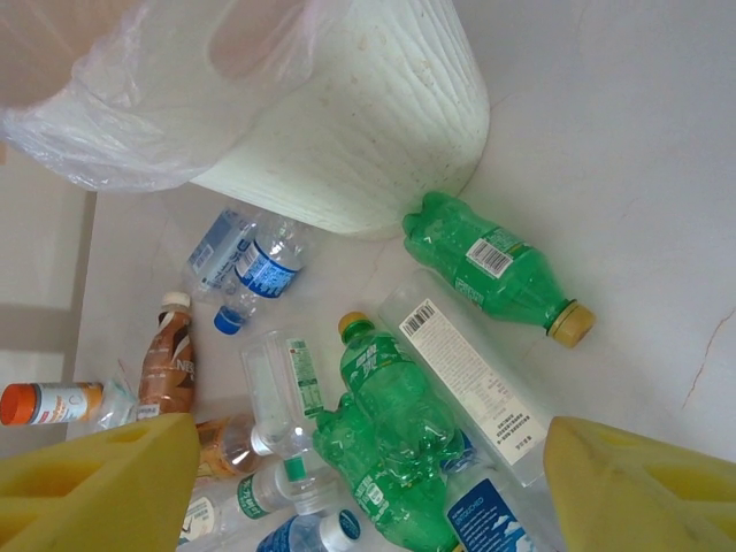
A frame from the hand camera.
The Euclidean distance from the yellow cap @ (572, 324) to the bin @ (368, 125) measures 18.6 centimeters.
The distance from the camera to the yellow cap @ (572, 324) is 30.1 centimeters.
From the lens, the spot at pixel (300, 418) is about 39.4 centimeters away.
